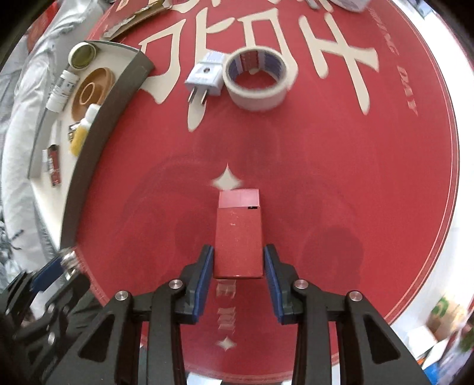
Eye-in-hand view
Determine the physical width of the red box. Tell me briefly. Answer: Maybe 3.2 cm.
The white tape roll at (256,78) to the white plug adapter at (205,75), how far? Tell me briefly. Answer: About 5.0 cm apart.
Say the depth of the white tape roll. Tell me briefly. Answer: Looks like 15.3 cm.
